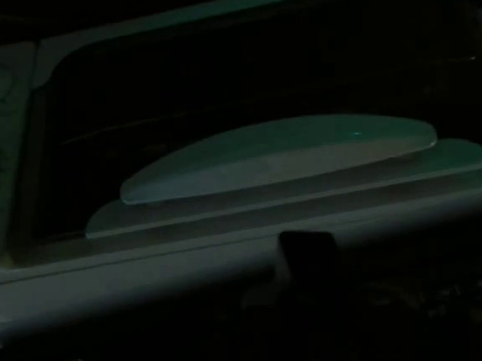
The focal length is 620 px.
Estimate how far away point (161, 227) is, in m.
0.31
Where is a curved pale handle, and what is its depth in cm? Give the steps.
Pixel: (289, 148)
Edge pixels: (124, 182), (423, 122)
Span in pixels = √((423 - 124)² + (182 - 122)²) = 305 px
Physical span ≈ 14.0 cm
Depth = focal length · physical span / span in pixels = 620 · 14.0 / 305 = 28.5 cm
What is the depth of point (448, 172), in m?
0.28
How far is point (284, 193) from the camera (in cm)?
28.8
